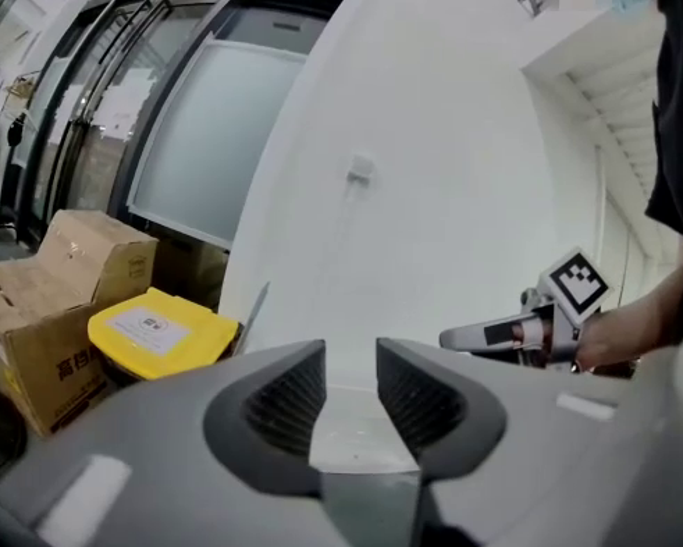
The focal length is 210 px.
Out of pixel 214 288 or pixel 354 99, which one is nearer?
pixel 354 99

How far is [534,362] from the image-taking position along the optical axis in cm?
17.0

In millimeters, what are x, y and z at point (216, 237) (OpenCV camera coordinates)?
(-689, -182, 1058)

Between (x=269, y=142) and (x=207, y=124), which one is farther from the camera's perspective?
(x=207, y=124)

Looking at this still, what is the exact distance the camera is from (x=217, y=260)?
4.569ft

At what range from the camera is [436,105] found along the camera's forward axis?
2.325 feet

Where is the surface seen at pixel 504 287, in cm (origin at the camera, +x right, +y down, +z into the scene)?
(83.7, 9.7, 92.5)

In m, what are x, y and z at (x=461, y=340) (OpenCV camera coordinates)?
(0.128, 0.076, 0.208)

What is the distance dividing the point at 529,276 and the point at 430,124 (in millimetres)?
987

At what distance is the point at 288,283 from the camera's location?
2.547ft

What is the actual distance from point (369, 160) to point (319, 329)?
68.4 centimetres

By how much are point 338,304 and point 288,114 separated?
0.751 m

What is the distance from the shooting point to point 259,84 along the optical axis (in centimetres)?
89.5

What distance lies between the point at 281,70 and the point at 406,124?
2.896 feet

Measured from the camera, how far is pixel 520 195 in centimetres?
84.9

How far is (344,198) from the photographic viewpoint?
2.455ft

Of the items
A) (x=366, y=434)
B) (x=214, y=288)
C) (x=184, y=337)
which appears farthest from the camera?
(x=214, y=288)

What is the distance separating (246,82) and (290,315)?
4.316 ft

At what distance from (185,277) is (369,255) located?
4.224 ft

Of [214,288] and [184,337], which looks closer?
[184,337]

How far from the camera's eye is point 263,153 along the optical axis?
0.663 meters

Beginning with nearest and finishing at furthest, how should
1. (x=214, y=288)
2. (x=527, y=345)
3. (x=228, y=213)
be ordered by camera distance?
(x=527, y=345) < (x=228, y=213) < (x=214, y=288)

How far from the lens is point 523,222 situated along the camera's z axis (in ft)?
2.881
